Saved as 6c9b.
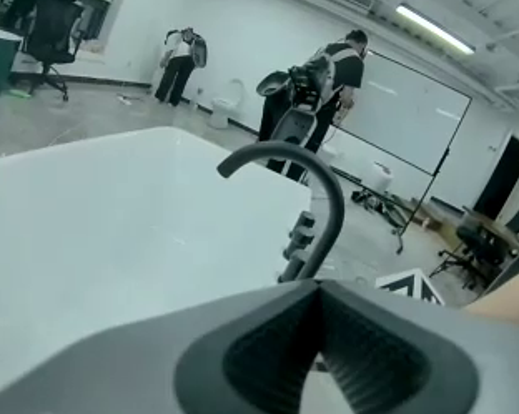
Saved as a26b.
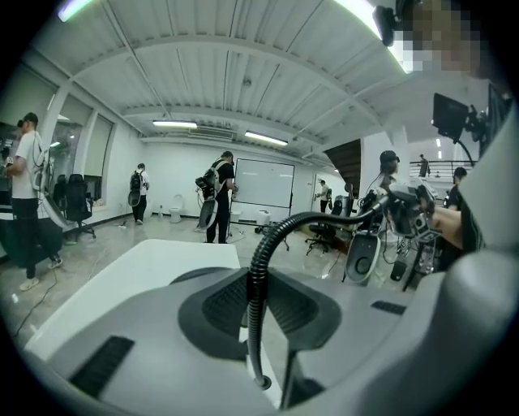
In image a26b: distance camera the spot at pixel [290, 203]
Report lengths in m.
2.37 meters
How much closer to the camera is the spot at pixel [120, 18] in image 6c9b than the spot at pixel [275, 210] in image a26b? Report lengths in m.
1.57 meters
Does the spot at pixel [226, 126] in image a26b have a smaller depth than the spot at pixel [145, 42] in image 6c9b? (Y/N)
Y
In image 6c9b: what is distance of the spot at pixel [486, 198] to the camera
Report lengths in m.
3.28 meters
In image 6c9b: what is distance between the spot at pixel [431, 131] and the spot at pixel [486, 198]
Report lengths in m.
2.78 meters
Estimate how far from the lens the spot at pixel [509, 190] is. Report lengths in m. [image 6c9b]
3.09 meters
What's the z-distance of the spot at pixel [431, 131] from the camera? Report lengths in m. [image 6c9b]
1.90 meters
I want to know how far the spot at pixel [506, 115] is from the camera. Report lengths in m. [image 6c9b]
2.86 meters
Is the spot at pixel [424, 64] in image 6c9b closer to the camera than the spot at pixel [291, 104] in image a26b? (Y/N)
N
